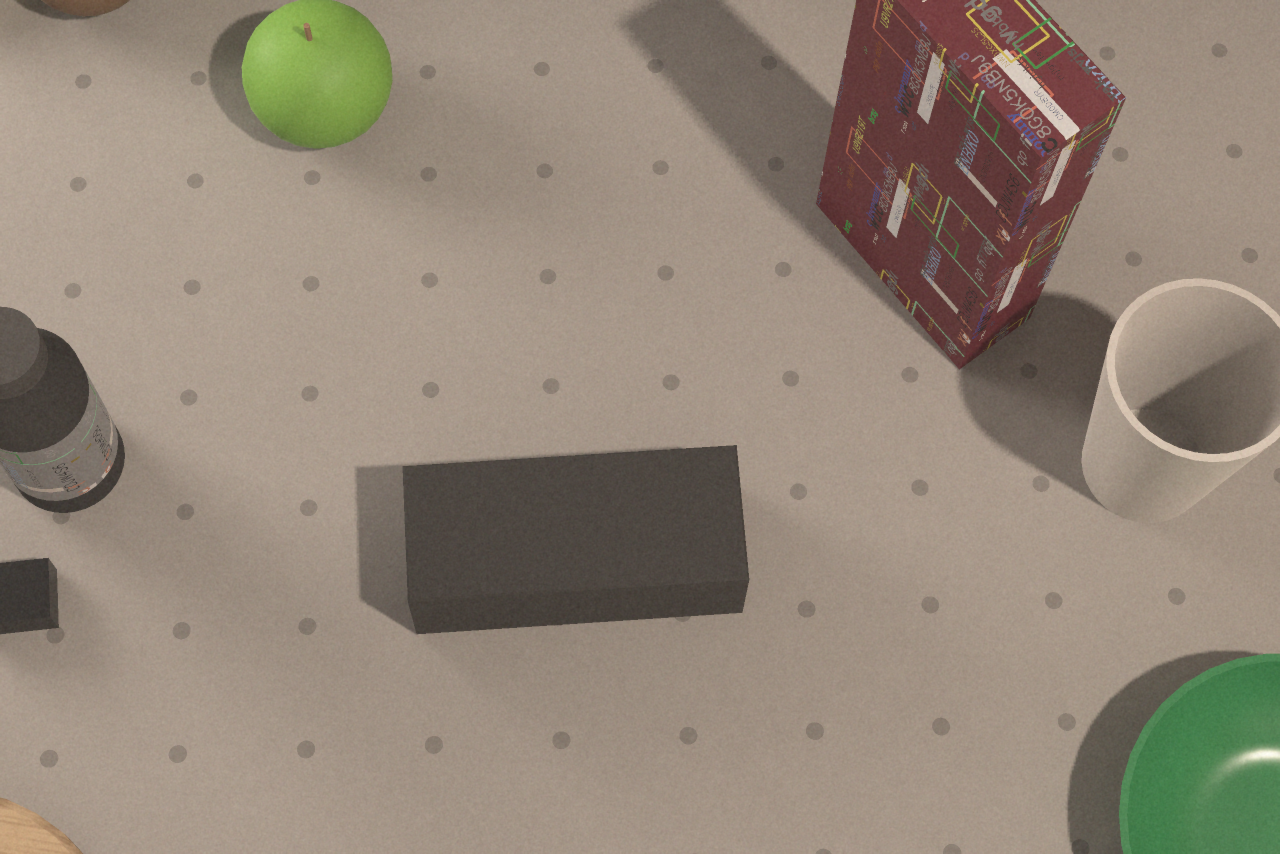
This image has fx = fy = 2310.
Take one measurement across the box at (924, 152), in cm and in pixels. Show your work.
Real size ≈ 10.2 cm
Endpoints: (834, 113), (1073, 218)
Size in the image = √((1073 − 834)² + (218 − 113)²) = 261 px
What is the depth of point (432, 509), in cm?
86.8
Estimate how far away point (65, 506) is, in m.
0.91
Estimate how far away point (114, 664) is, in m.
0.89
